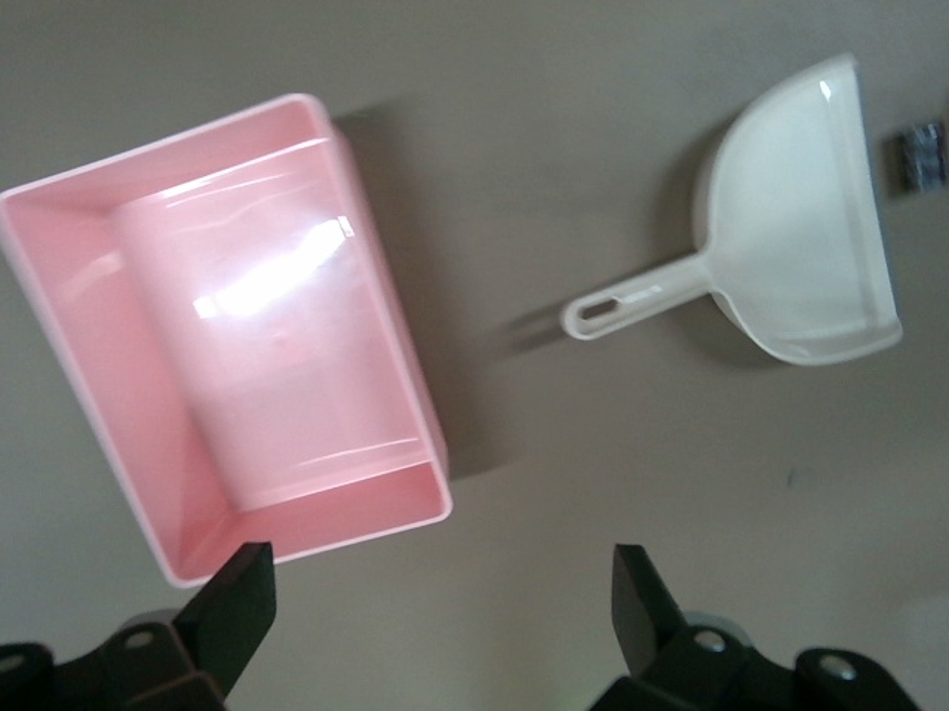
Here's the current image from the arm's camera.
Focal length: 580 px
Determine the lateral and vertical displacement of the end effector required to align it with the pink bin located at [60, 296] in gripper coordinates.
left: 30.1 cm, up: 8.7 cm
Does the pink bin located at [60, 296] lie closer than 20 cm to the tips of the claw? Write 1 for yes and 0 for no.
0
